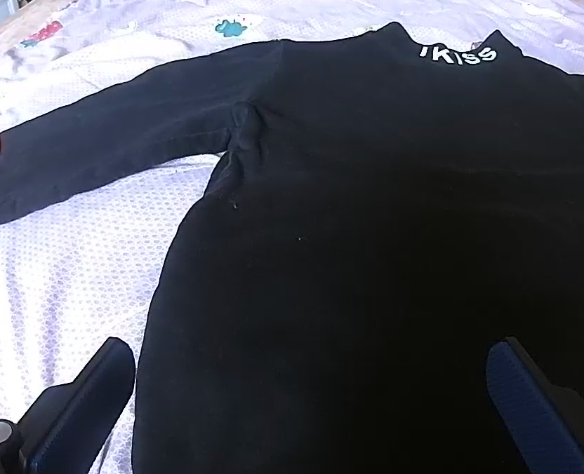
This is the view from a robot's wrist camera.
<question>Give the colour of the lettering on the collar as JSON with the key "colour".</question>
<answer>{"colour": "white"}</answer>
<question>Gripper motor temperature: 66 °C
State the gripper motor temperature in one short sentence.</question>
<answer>The gripper motor temperature is 66 °C.</answer>
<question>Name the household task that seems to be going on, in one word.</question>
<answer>Folding</answer>
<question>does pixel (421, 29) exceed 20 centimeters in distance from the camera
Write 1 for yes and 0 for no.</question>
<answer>1</answer>
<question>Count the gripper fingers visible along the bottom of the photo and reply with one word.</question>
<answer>Two</answer>
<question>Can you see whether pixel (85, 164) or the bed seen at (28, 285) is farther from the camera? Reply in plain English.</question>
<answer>Ranking pixel (85, 164) and the bed seen at (28, 285) by depth, the farther comes out as pixel (85, 164).</answer>
